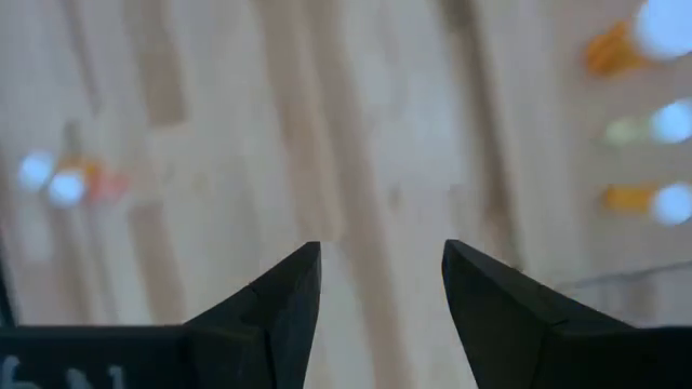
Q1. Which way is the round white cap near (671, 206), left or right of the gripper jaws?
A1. Hmm, right.

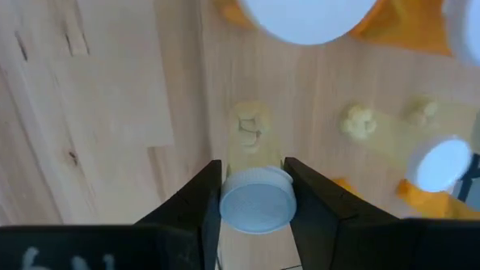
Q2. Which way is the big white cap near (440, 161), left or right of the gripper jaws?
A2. Hmm, right.

